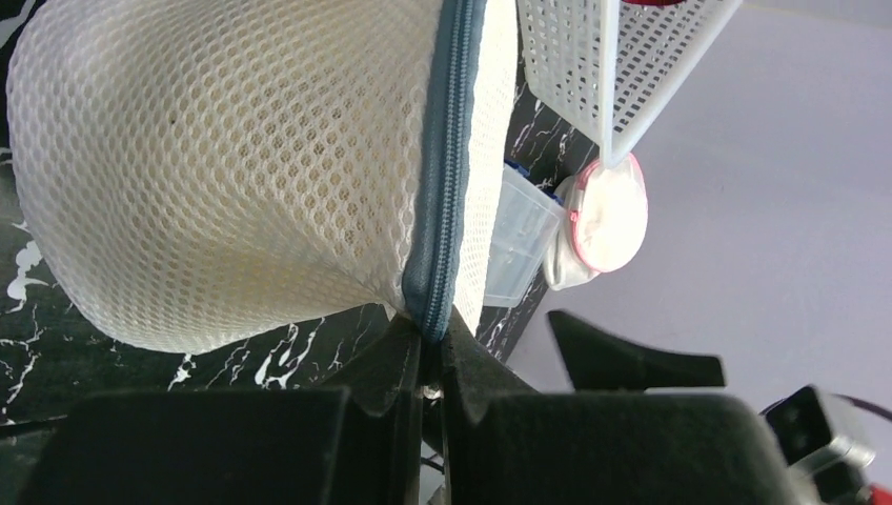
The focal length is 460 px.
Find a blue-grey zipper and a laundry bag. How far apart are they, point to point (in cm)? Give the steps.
Blue-grey zipper: at (431, 265), depth: about 10.5 cm
Laundry bag: at (258, 141), depth: about 11.9 cm
Offset across the image: about 5.6 cm
Depth offset = 11.9 - 10.5 = 1.4 cm
Total distance = sqrt(offset across the image^2 + depth offset^2) = sqrt(5.6^2 + 1.4^2) = 5.8 cm
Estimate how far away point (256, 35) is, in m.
0.122
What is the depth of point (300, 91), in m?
0.118
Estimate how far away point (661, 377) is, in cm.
30.0
